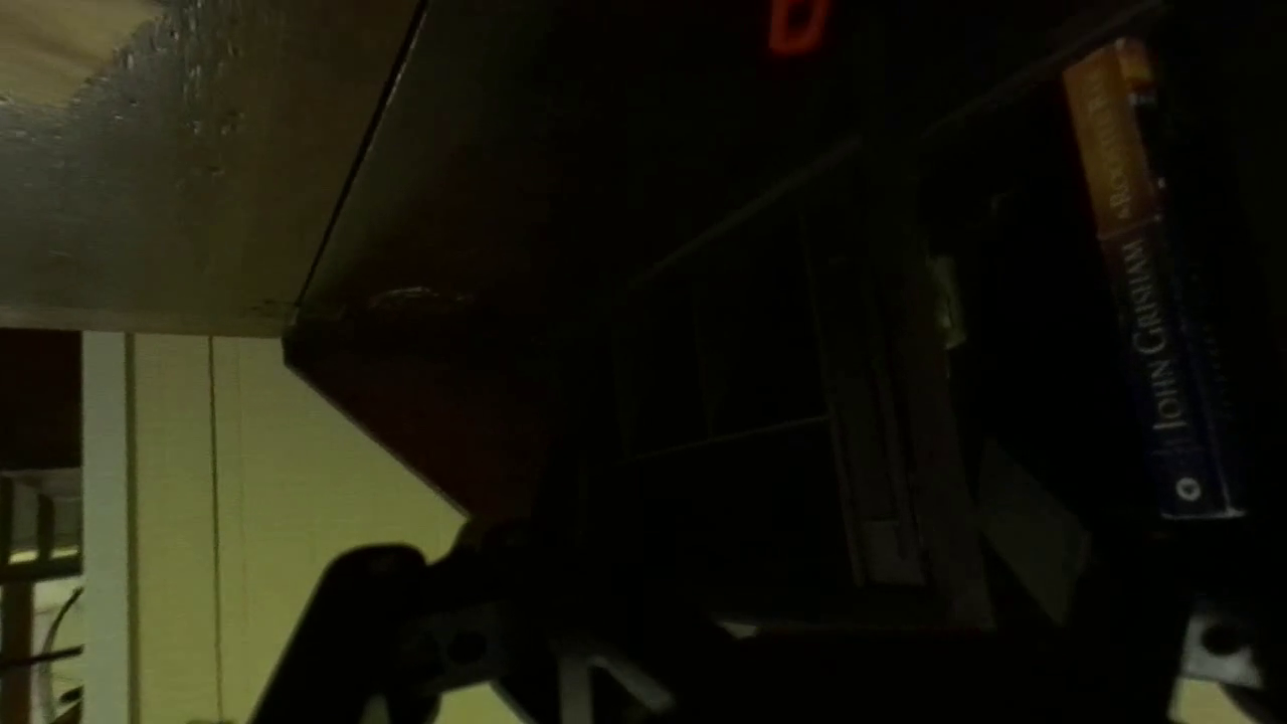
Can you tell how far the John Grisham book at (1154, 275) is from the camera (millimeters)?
285 mm
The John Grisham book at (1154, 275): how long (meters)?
0.185 m
